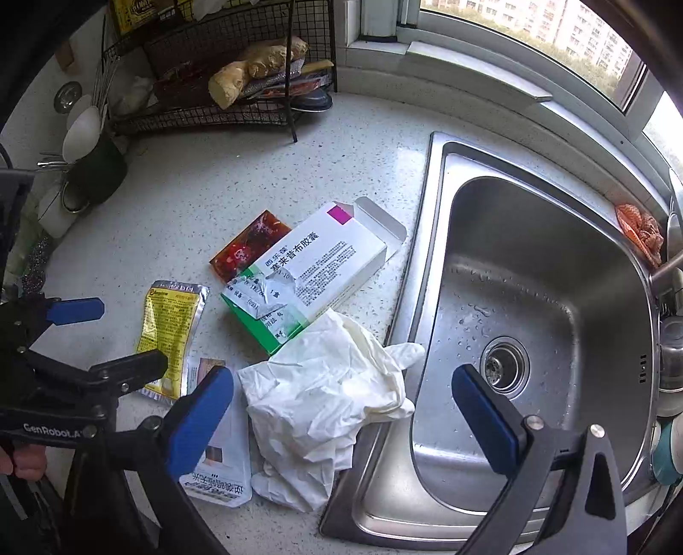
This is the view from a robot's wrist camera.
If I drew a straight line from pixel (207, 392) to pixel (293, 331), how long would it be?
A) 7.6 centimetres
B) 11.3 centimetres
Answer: A
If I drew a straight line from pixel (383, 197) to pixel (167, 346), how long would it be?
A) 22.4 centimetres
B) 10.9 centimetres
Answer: A
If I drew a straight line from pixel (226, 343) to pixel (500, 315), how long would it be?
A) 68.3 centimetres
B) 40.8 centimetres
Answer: B
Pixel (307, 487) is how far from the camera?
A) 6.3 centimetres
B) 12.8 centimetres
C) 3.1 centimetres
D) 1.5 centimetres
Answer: B
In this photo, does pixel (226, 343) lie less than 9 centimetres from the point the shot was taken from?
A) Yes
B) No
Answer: B
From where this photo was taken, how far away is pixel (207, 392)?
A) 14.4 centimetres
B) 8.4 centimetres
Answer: B
